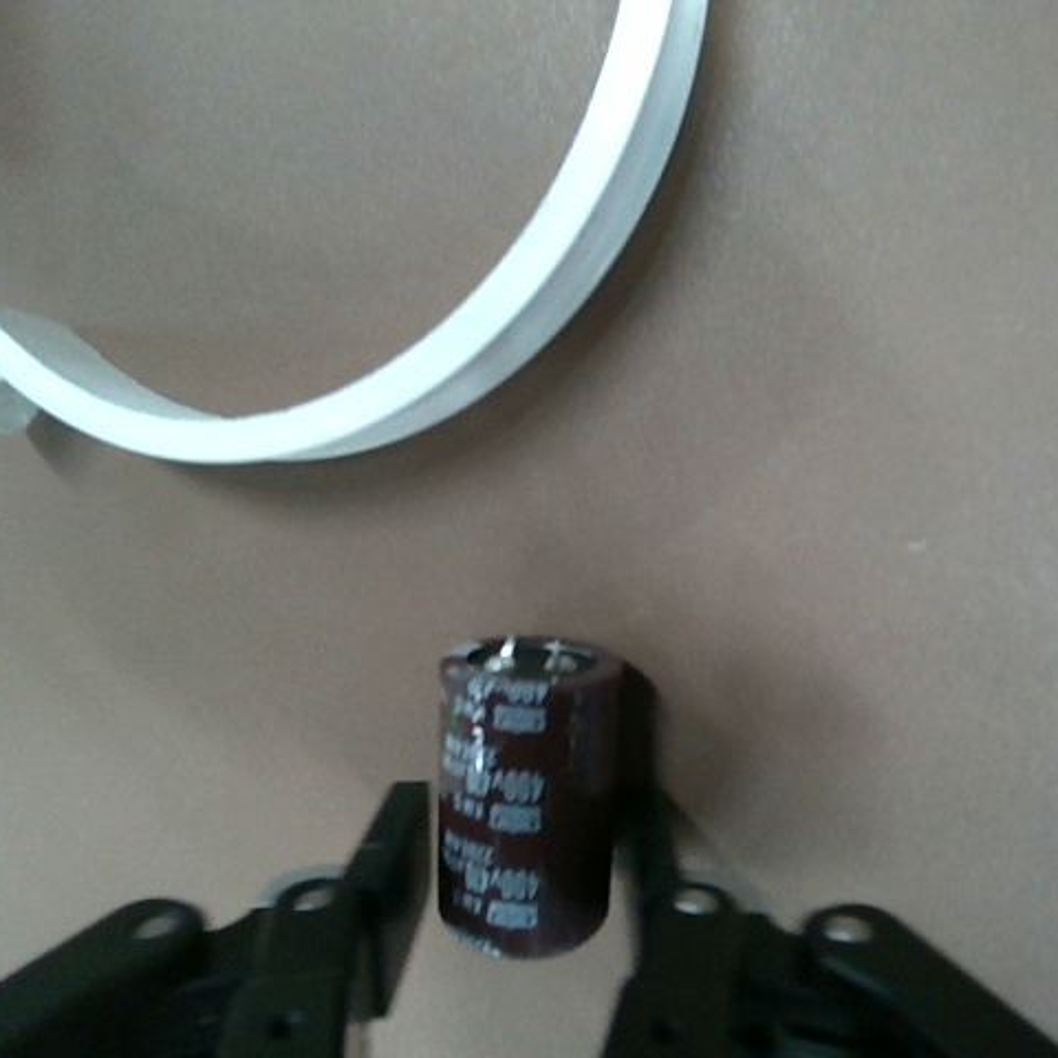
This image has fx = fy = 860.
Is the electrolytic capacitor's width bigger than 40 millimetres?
No.
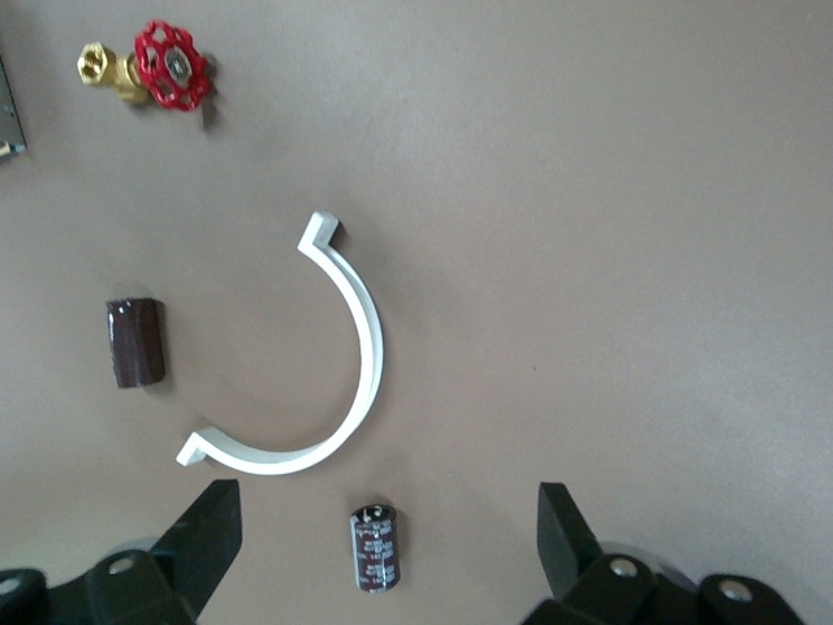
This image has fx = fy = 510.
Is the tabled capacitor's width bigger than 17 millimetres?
Yes.
